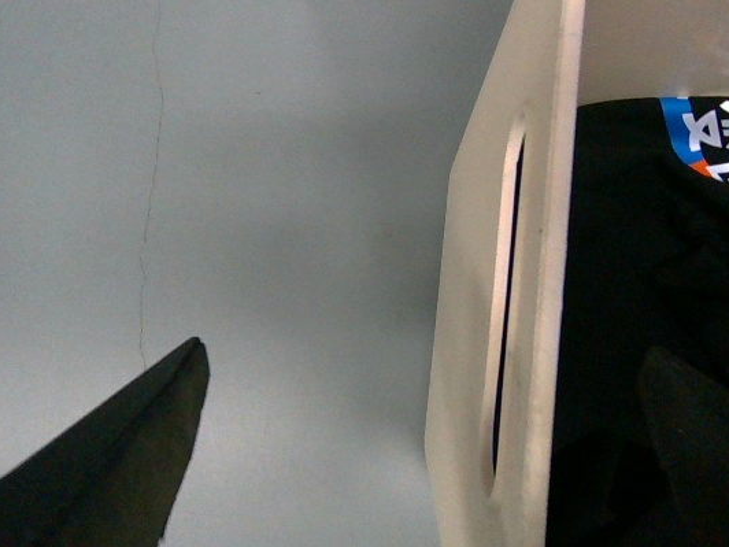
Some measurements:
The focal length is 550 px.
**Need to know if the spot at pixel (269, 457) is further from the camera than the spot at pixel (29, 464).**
yes

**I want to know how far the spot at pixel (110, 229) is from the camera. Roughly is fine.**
13 inches

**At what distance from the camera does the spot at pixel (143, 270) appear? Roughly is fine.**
13 inches

